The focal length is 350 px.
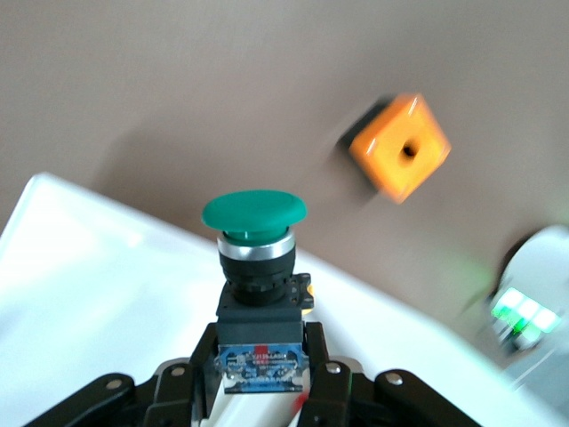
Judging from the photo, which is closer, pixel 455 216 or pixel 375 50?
pixel 375 50

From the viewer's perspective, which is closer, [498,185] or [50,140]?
[50,140]

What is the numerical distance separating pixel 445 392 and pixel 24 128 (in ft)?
2.324

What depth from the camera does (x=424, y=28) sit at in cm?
38.3

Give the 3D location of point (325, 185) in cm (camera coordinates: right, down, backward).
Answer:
(4.7, -3.5, -40.9)

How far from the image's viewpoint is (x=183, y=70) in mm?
324

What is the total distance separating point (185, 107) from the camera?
335 mm

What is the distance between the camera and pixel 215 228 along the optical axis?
11.8 centimetres

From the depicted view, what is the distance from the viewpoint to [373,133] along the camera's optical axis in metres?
0.345

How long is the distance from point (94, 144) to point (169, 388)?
0.937 feet

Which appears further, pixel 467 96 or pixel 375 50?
pixel 467 96

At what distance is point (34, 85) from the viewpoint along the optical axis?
0.962ft

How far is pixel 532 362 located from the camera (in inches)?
26.93

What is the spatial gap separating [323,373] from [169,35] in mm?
316

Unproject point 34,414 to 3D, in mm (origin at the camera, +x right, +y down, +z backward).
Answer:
(-281, 222, -380)

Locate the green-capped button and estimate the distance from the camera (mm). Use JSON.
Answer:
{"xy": [255, 213], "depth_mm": 120}

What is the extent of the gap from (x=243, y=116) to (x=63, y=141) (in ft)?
0.555

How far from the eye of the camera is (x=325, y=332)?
1.529ft
